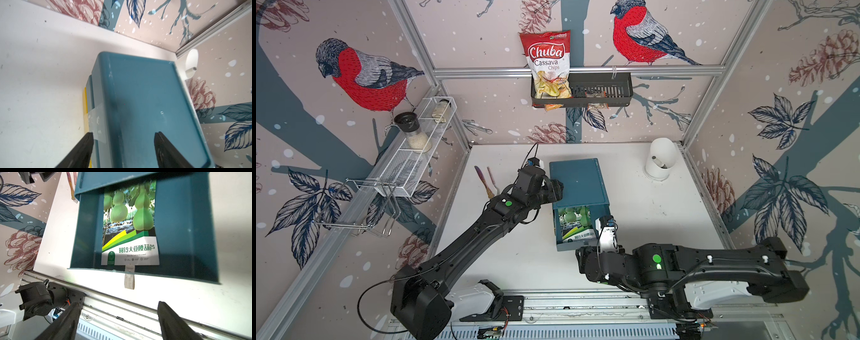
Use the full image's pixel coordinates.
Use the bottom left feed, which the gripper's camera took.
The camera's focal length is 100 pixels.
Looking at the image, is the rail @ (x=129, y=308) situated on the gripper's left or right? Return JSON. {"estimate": "right"}
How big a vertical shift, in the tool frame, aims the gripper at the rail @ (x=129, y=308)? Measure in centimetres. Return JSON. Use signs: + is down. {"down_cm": 20.2}
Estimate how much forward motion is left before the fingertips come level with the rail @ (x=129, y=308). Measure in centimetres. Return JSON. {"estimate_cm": 14.1}
